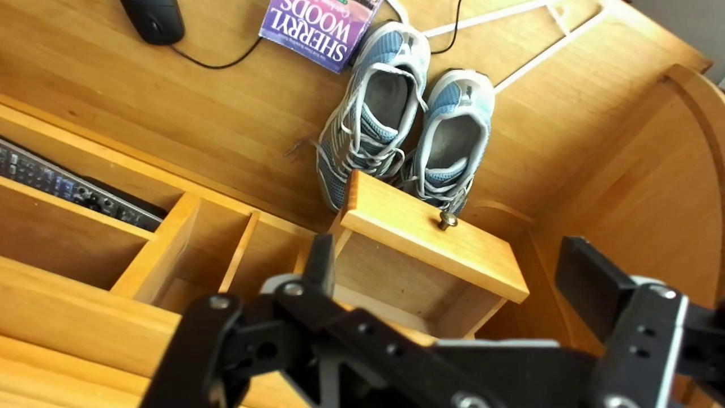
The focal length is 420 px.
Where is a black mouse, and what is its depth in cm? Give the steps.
Position in the image: (147, 18)
Edges: (132, 22), (183, 22)
Size in pixels = 183 - 132 = 51 px
Actual size ≈ 5.7 cm
Distance from the camera = focal length · actual size / size in pixels = 420 · 5.7 / 51 = 46.9 cm
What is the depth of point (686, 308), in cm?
11.1
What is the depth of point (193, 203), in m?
0.45
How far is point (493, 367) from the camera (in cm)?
8.9
